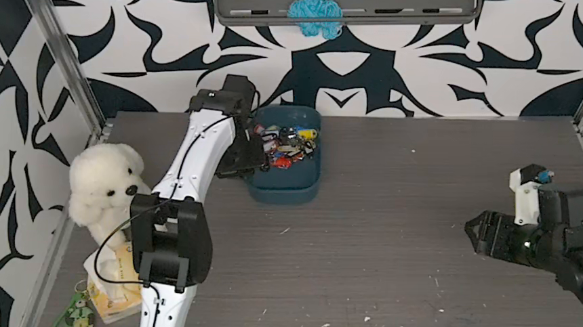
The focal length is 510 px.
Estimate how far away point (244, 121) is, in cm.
84.1
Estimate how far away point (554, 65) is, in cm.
116.6
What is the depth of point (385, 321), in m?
0.915
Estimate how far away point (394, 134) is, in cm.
124.2
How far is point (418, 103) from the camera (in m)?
1.241
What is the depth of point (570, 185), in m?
0.628
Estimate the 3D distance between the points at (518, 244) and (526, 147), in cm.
56.2
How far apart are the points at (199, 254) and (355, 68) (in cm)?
64.1
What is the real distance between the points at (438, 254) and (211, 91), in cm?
53.0
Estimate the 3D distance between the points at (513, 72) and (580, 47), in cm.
14.5
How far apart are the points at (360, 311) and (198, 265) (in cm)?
36.3
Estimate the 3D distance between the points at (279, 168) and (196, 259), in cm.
47.6
